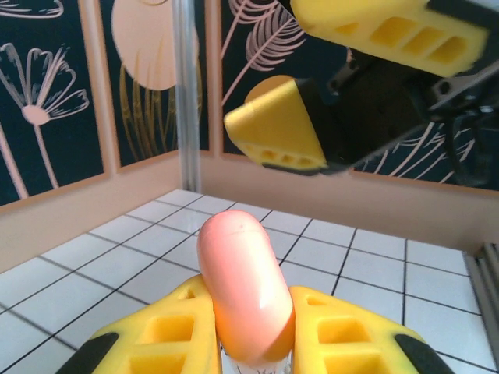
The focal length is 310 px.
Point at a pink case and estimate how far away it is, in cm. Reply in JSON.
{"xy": [245, 284], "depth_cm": 7.3}
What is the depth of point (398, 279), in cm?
51.1
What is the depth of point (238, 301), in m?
0.071
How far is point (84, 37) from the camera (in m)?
0.569
